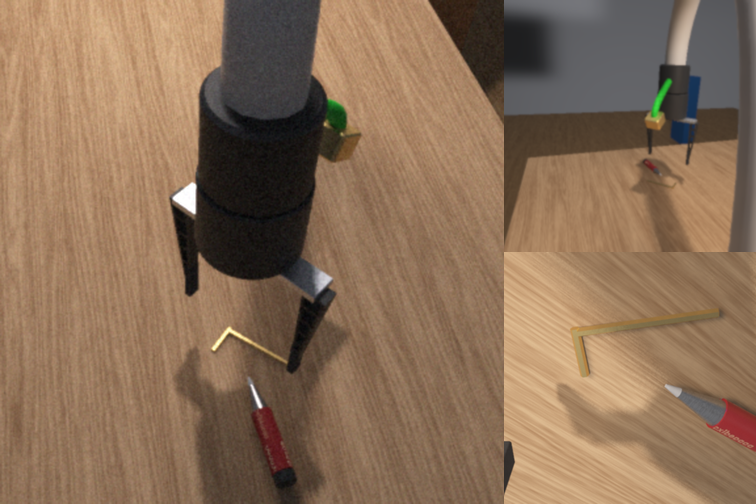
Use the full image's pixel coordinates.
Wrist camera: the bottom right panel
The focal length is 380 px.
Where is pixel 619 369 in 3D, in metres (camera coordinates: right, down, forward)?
(-0.005, -0.005, 0.205)

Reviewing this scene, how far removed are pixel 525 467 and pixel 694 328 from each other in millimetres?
134

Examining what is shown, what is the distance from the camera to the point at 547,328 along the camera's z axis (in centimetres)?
19.2

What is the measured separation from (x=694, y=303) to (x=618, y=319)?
0.125ft

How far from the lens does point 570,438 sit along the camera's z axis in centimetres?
22.7

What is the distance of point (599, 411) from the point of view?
0.218 meters

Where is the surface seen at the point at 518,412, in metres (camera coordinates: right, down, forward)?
(-0.064, 0.020, 0.217)

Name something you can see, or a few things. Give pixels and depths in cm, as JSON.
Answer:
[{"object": "marker", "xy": [738, 424], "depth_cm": 20.4}, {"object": "hex key", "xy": [631, 325], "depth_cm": 18.8}]

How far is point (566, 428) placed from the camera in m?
0.224

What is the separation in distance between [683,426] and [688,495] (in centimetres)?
5.7

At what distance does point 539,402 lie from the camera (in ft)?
0.703

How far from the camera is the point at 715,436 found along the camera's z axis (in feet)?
0.752

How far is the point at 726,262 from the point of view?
17.9 centimetres

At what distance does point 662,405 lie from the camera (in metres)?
0.217
